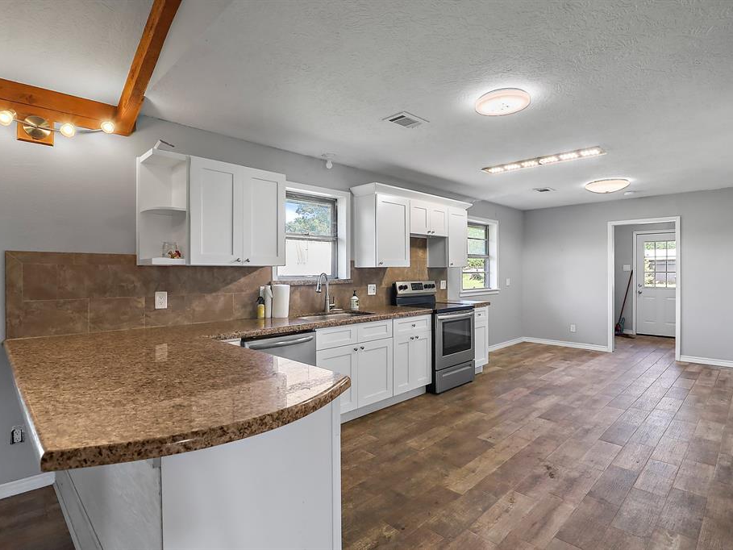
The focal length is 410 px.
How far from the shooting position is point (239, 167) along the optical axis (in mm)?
3036

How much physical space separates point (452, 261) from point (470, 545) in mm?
3614

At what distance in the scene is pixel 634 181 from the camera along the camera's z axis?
506 cm

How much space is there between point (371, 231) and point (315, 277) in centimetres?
75

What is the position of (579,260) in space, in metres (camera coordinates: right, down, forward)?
(3.53, -0.25, 6.74)

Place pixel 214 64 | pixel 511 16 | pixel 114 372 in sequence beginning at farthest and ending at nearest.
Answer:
pixel 214 64 → pixel 511 16 → pixel 114 372

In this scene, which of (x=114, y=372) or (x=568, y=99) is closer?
(x=114, y=372)

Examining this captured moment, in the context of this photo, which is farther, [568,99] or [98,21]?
[568,99]

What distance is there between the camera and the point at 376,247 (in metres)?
4.15

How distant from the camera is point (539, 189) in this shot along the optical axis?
5.57 m

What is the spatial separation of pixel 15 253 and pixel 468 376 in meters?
4.13

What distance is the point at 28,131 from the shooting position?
2.36 metres

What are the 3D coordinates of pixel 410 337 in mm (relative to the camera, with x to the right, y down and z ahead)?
(428, 614, 3995)

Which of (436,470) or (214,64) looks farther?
(436,470)

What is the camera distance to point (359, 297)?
170 inches

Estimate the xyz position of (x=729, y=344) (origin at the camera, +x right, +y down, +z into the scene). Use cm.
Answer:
(488, 94, 547)

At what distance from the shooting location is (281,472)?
126 centimetres

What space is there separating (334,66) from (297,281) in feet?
6.61

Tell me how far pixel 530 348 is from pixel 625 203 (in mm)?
2689

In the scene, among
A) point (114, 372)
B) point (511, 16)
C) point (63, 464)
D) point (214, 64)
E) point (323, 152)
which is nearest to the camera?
point (63, 464)

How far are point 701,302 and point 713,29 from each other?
5.07 metres

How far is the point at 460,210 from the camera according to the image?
5267mm

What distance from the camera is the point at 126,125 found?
8.78 ft
